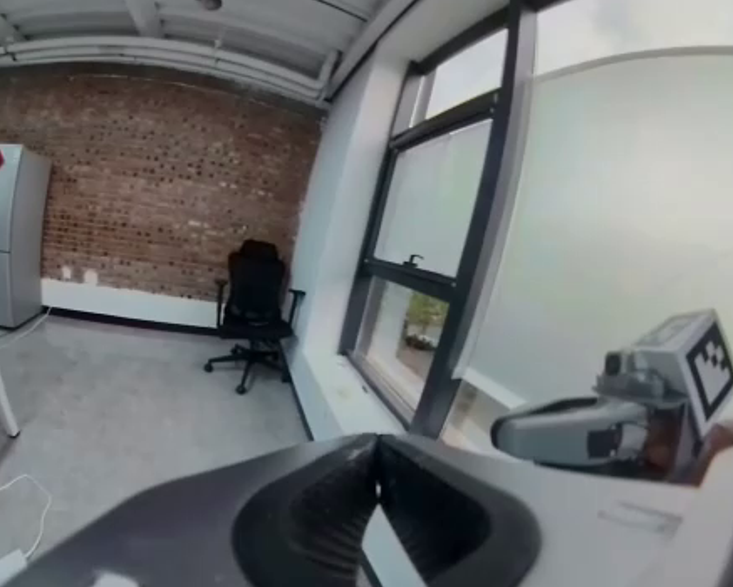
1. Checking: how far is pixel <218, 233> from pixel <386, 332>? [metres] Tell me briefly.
Around 1.87m.
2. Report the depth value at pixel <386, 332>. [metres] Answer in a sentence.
I'd say 1.56m.
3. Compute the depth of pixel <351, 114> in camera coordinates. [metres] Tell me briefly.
Somewhere near 1.60m.
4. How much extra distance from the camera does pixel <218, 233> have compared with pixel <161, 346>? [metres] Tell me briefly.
Approximately 0.41m.
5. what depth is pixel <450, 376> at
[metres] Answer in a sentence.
It's 0.89m away.
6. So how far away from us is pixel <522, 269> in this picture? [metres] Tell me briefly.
0.78m from the camera.
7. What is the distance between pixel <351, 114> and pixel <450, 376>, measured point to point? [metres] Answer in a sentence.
I get 1.79m.
